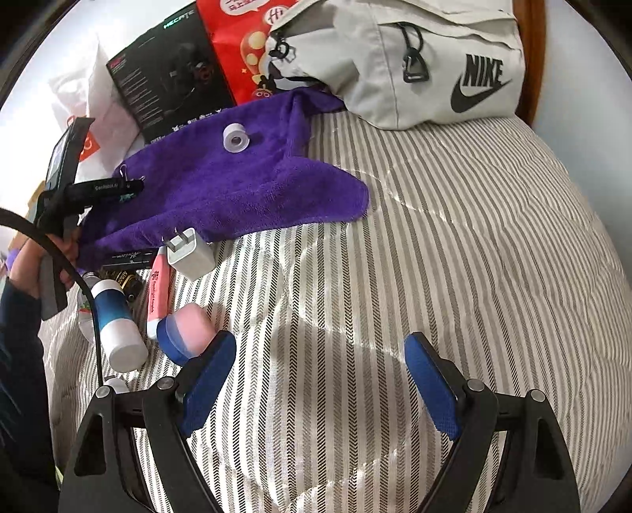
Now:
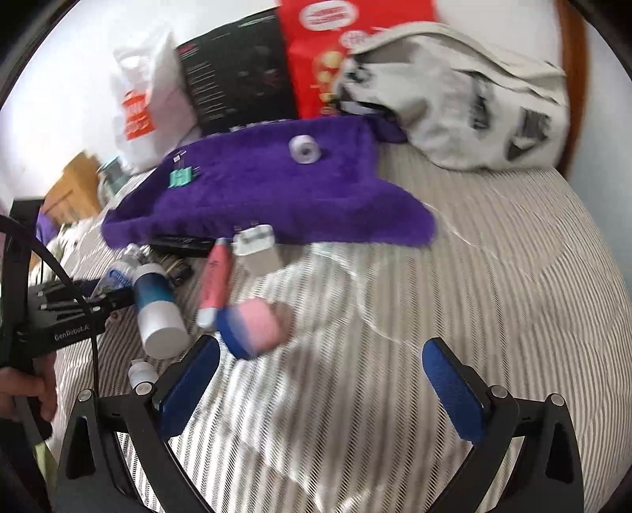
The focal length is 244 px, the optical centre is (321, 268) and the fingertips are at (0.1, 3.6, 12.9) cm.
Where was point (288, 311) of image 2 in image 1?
[222, 311]
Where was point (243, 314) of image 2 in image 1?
[179, 322]
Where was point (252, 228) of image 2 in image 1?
[178, 235]
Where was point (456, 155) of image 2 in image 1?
[393, 114]
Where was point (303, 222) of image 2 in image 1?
[227, 217]
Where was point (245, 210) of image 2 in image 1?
[174, 217]
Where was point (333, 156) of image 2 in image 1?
[265, 140]
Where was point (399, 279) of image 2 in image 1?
[330, 260]
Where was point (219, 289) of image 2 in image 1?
[160, 300]
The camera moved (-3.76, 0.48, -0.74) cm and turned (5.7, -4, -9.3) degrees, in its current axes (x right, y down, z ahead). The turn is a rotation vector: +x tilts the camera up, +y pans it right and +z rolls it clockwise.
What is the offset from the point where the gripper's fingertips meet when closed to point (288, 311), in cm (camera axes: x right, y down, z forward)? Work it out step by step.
In image 1: (222, 311)
Lens distortion: too large to triangulate
Depth ~ 15.8 cm
Right of the camera = (x - centre x) * depth / focal length = (288 - 321) * 15.8 / 244 = -2.1 cm
Down from the camera = (y - centre y) * depth / focal length = (311 - 268) * 15.8 / 244 = 2.8 cm
Offset = (right, down, depth) - fingertips = (-2.1, 2.8, 15.8) - (0.1, 3.6, 12.9) = (-2.2, -0.8, 2.9) cm
Is that point where the fingertips would close? no
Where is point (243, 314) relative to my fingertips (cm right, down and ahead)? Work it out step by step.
In image 1: (179, 322)
Lens distortion: too large to triangulate
Depth ~ 14.0 cm
Right of the camera ~ -4.7 cm
Down from the camera ~ 2.8 cm
Offset = (right, down, depth) - fingertips = (-4.7, 2.8, 14.0) - (0.1, 3.6, 12.9) = (-4.8, -0.8, 1.1) cm
Is that point where the fingertips would close? maybe
